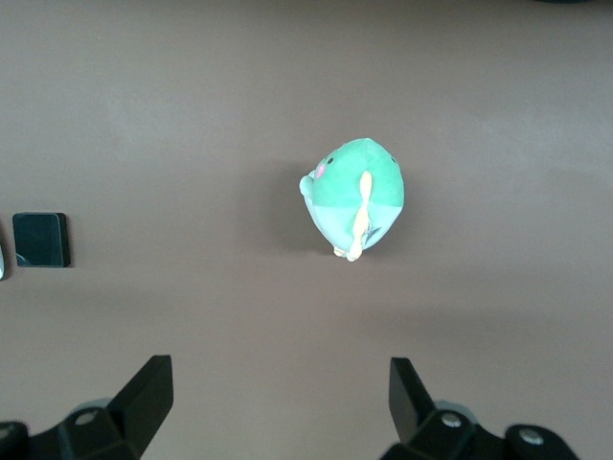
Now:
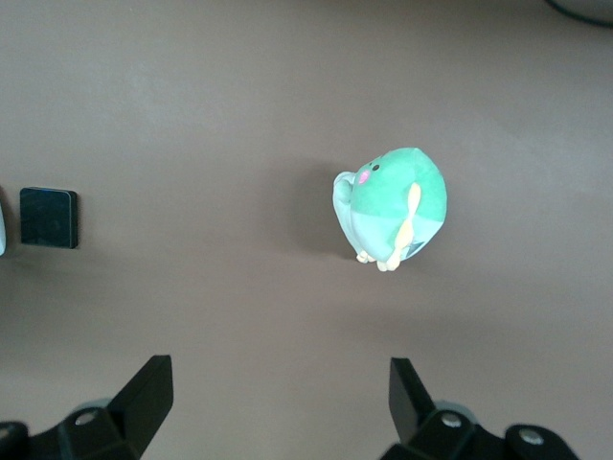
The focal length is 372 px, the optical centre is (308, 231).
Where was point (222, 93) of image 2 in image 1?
[191, 106]
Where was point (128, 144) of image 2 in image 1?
[108, 163]
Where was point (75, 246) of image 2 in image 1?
[67, 265]
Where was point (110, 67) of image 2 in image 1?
[85, 93]
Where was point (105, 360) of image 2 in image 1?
[105, 373]
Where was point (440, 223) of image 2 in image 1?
[398, 208]
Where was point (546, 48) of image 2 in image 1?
[502, 29]
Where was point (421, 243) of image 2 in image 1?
[379, 229]
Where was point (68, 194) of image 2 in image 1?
[56, 216]
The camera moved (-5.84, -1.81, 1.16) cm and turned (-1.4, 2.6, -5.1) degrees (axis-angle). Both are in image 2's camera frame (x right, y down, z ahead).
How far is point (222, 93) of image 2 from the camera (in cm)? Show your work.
Same point in image 1: (191, 106)
Lens distortion: small
With the camera's turn undone = (191, 106) rotated by (1.4, -2.6, 5.1) degrees = (183, 83)
Disparity in x = 183 − 222 = -39 px
Pixels from centre = 183 − 308 = -125 px
Depth = (focal length × move right − pixels from centre × move ahead) / disparity = (372 × (-5.84) − (-125) × 1.16) / (-39) = (-2172.48 − (-145)) / (-39) = -2027.48 / (-39) = 52.0 cm
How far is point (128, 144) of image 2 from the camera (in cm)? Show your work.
Same point in image 1: (108, 163)
Lens distortion: small
With the camera's turn undone = (108, 163) rotated by (1.4, -2.6, 5.1) degrees = (92, 133)
Disparity in x = 92 − 128 = -36 px
Pixels from centre = 92 − 308 = -216 px
Depth = (focal length × move right − pixels from centre × move ahead) / disparity = (372 × (-5.84) − (-216) × 1.16) / (-36) = (-2172.48 − (-250.56)) / (-36) = -1921.92 / (-36) = 53.4 cm
